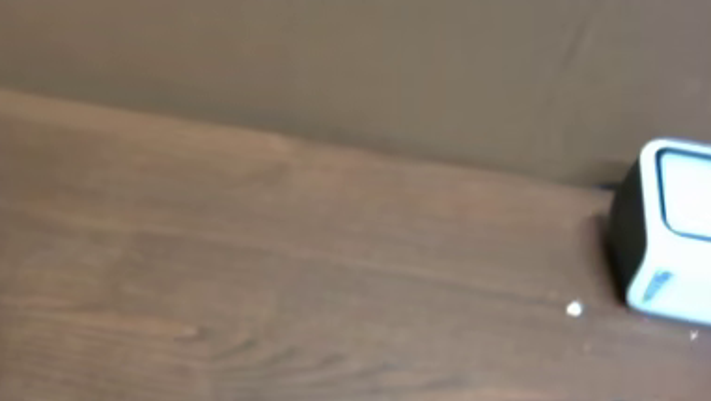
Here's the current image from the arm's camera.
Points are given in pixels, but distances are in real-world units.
Pixel (8,47) to pixel (581,252), how far? Use a full sentence. The distance separating pixel (8,47) and pixel (581,252) is roughly 59 cm.
camera to pixel (45,215) distance pls
Use a full sentence. Seen from the camera, pixel (45,215) lies at a depth of 47 cm.
Pixel (267,112) and pixel (682,221): which of them is farther from the lens? Use a full sentence. Of pixel (267,112) and pixel (682,221), the one sitting further away is pixel (267,112).
Quick sanity check: pixel (8,47) more than 100 cm out from the camera? (Y/N) N.
What's the as-the-crow-flies distance from pixel (682,221) to pixel (45,215)? Use a full sentence. In the real scene, pixel (682,221) and pixel (45,215) are separated by 49 cm, point to point.
Need depth of pixel (510,237) from the camera. Use a full sentence. The distance between the lens and pixel (510,237) is 55 cm.
Say the depth of pixel (581,252). Use a full sentence. Pixel (581,252) appears at a camera distance of 55 cm.
What's the camera depth reading for pixel (510,196)? Use a full sentence. The distance between the lens and pixel (510,196) is 59 cm.
